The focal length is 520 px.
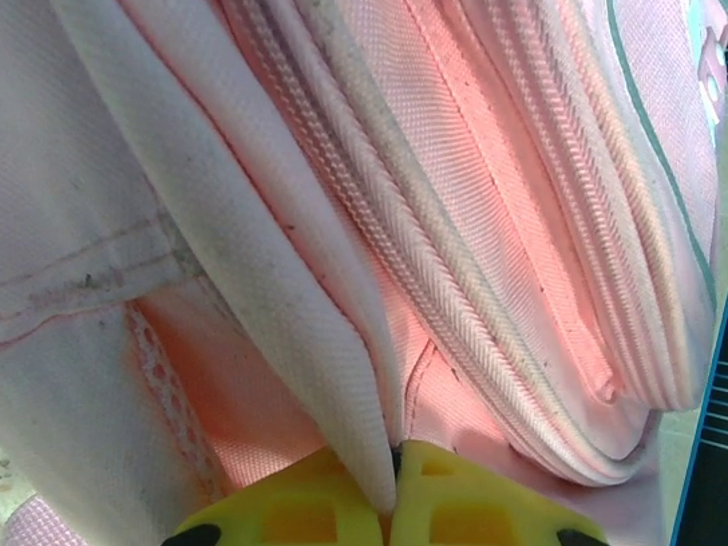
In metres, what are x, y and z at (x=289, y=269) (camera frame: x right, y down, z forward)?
(-0.010, 0.000, 0.072)

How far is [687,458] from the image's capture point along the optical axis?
23.82 inches

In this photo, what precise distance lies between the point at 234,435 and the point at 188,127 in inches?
2.13

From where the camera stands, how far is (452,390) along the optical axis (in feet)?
0.366

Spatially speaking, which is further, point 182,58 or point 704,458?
point 704,458

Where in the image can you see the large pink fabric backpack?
(526,200)

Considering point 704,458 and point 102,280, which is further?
point 704,458

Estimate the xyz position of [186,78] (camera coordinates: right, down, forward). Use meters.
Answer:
(-0.023, -0.025, 0.069)

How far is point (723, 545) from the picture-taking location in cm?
60.6

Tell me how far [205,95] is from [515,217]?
71mm

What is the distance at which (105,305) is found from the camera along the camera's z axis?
0.289ft

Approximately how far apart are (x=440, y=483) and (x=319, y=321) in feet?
0.095

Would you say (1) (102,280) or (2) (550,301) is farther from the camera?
(2) (550,301)

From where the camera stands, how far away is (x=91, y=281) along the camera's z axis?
3.43 inches

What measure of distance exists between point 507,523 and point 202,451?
0.177 ft

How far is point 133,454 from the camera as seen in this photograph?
91 millimetres

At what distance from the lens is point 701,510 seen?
635 millimetres

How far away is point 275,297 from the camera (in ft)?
0.232
